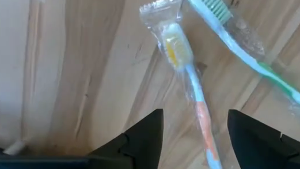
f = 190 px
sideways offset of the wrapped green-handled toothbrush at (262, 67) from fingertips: Right by 5.1 centimetres
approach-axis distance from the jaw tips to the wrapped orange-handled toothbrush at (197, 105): 4.9 centimetres
